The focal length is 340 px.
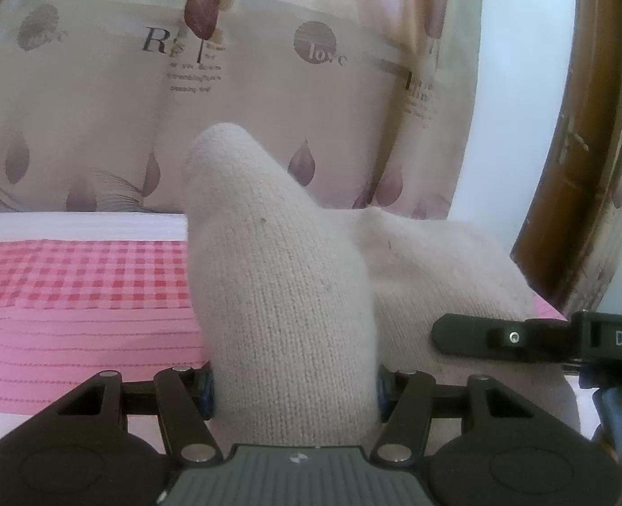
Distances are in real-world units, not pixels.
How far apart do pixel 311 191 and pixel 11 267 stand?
51.0 centimetres

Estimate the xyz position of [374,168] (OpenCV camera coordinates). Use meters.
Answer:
(0.126, -0.169, 0.650)

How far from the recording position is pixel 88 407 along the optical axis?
71mm

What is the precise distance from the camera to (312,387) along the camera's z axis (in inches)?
3.76

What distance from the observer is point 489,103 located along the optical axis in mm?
676

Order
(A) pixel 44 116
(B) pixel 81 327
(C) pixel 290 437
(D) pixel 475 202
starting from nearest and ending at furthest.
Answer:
(C) pixel 290 437, (B) pixel 81 327, (A) pixel 44 116, (D) pixel 475 202

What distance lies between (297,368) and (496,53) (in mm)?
843

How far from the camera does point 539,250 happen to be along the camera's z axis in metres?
1.189

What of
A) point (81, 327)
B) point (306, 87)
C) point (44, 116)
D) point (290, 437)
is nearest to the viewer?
point (290, 437)

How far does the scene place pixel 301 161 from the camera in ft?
1.918

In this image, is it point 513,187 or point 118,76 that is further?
point 513,187

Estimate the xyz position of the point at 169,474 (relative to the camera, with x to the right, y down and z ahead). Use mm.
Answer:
(-27, 42, 50)

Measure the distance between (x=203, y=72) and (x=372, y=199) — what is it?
0.404 meters

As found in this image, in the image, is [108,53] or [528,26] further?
[528,26]

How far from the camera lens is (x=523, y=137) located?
2.567 ft

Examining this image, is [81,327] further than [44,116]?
No

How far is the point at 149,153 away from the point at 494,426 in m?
0.526

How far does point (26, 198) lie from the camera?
38.8 centimetres

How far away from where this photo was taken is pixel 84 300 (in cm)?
28.6

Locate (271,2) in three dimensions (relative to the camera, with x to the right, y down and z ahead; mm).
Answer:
(-59, -394, 418)

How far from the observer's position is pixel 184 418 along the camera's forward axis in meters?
0.068

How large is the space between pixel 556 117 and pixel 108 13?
1161 mm

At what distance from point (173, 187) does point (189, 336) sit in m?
0.295
